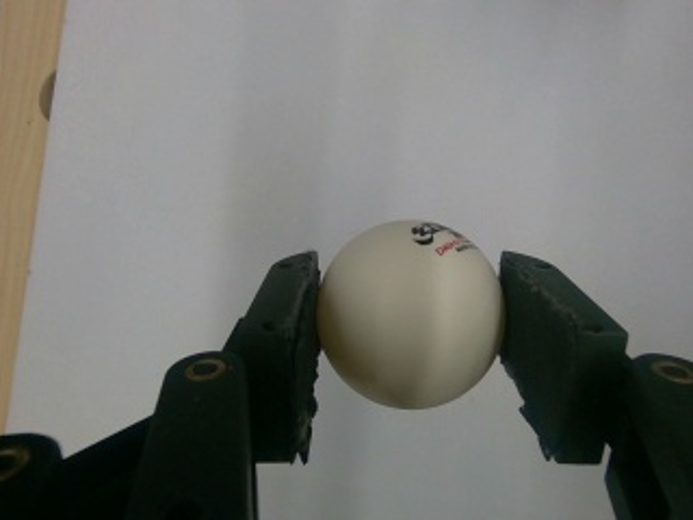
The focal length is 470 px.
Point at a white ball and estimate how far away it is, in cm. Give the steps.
Location: (410, 315)
Edges: (317, 315), (505, 315)
Span in the image = 505 − 317 = 188 px
Physical span ≈ 3.3 cm
Distance = focal length × physical span ÷ span in the image = 470 × 3.3 ÷ 188 = 8.2 cm
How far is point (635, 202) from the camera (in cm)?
26.6
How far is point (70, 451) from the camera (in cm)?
33.4
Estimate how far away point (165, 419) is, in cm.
5.5
